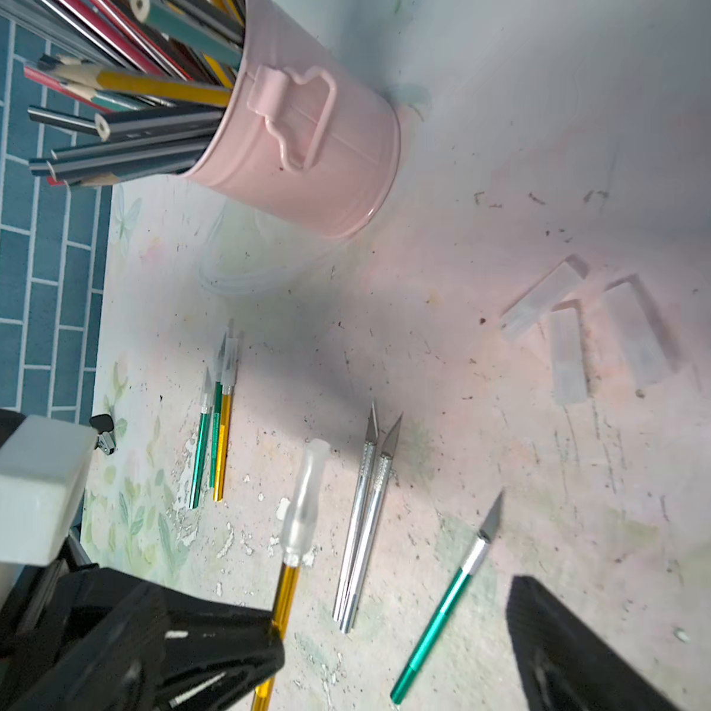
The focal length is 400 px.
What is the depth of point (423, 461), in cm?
23.5
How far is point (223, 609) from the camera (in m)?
0.146
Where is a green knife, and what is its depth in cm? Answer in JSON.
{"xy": [208, 386], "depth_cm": 39.1}
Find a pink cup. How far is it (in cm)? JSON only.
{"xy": [303, 154], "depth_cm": 20.6}
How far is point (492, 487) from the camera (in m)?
0.208
